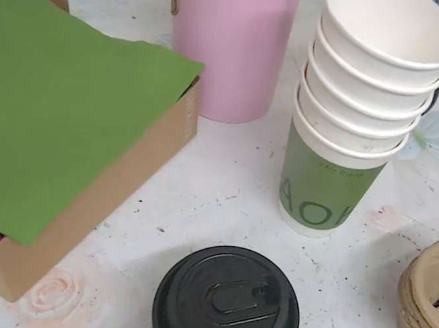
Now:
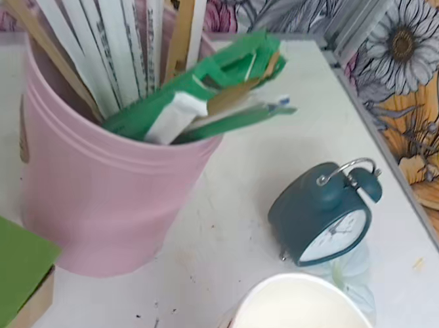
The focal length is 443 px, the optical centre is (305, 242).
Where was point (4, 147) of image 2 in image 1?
hidden
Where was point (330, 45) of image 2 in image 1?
out of view
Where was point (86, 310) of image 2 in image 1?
[220, 141]
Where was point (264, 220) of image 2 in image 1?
hidden
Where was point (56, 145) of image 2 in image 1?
out of view
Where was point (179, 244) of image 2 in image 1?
[283, 108]
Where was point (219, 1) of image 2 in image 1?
out of view
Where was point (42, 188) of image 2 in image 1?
[188, 23]
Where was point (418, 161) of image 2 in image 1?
out of view
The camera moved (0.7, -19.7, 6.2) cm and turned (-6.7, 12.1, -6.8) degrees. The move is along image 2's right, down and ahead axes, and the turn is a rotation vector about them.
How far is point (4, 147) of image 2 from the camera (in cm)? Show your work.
Match in image 1: hidden, so can't triangulate
Depth by eye ≈ 33.7 cm
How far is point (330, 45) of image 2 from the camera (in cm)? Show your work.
Match in image 1: out of view, so can't triangulate
Depth by eye ≈ 66.3 cm
